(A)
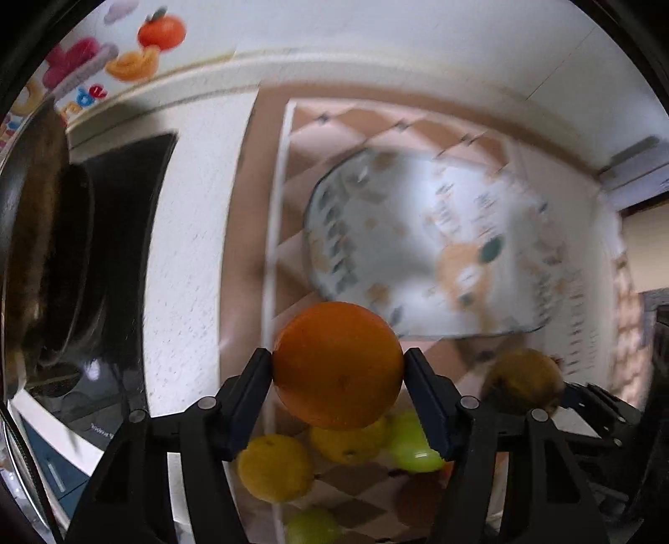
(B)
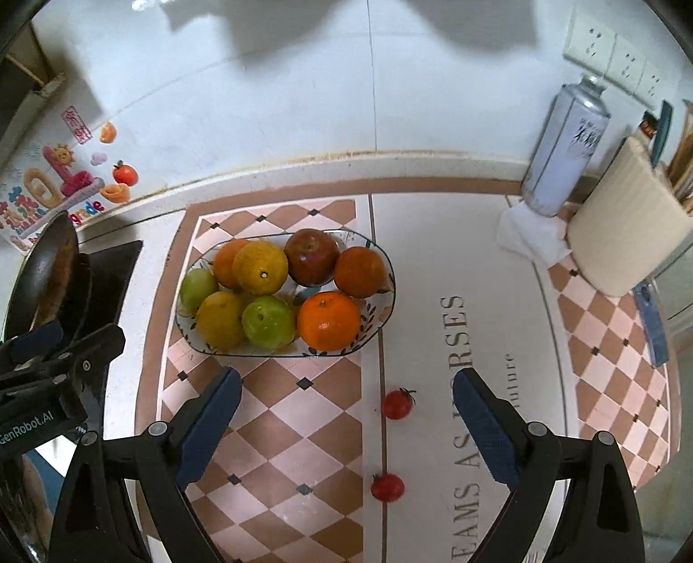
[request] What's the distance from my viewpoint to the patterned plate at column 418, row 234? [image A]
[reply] approximately 0.24 meters
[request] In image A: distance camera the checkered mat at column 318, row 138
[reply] approximately 0.25 meters
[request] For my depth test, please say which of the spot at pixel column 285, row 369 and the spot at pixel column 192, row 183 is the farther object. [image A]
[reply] the spot at pixel column 192, row 183
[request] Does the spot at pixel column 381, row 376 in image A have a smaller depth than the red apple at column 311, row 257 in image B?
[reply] yep
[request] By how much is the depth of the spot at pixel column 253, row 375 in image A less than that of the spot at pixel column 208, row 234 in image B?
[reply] 0.32 meters
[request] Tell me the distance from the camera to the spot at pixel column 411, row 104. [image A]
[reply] approximately 0.26 meters
